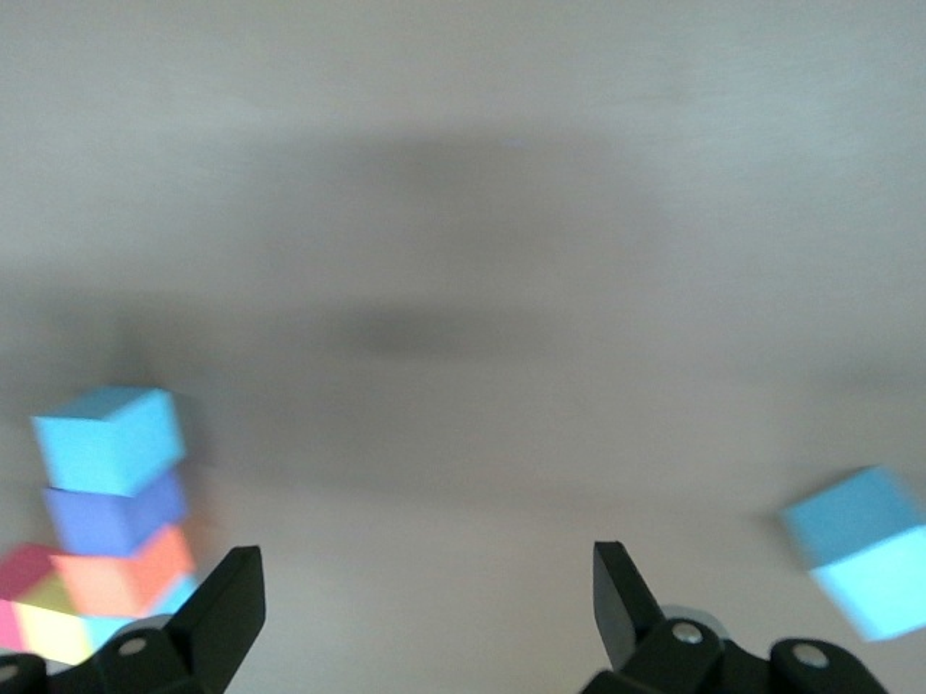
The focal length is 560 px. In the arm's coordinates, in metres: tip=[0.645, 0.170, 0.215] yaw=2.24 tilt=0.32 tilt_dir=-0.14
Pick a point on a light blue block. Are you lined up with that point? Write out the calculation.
Light blue block: pixel (876, 584)
Where the gripper would land: (523, 335)
Offset right in the image ≈ 0.209 m
Offset up in the image ≈ -0.122 m
Image right, in the arm's axes = (cos(yaw), sin(yaw)) = (cos(2.24), sin(2.24)) = (-0.620, 0.784)
Image up, in the arm's axes = (-sin(yaw), cos(yaw)) = (-0.784, -0.620)
Move = offset right × image right + offset up × image up = 0.209 × (-0.620, 0.784) + (-0.122) × (-0.784, -0.620) = (-0.034, 0.239) m
Target = tip + move = (0.645, 0.170) + (-0.034, 0.239) = (0.611, 0.409) m
Distance to move = √((-0.034)² + 0.239²) = 0.241 m
Lined up (within 0.02 m)? 0.241 ≥ 0.02, so no
